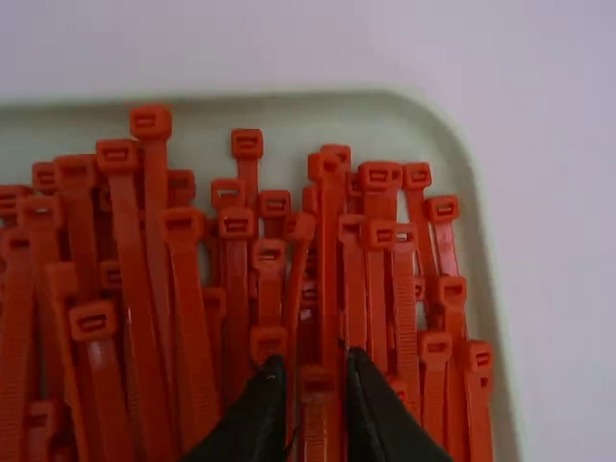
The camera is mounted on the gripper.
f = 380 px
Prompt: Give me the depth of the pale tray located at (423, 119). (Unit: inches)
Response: 4.8

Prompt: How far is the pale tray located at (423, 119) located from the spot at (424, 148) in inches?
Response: 0.4

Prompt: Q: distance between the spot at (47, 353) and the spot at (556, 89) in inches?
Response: 7.4

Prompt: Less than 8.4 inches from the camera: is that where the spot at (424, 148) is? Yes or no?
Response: Yes.

